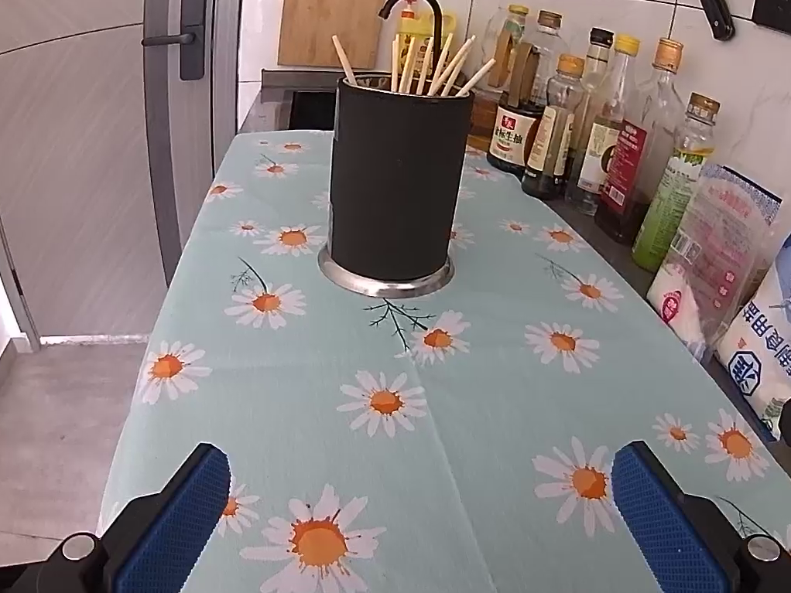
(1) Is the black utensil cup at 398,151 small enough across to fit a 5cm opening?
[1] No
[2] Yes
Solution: 1
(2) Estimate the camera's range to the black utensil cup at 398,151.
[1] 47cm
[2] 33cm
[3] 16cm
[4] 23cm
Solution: 2
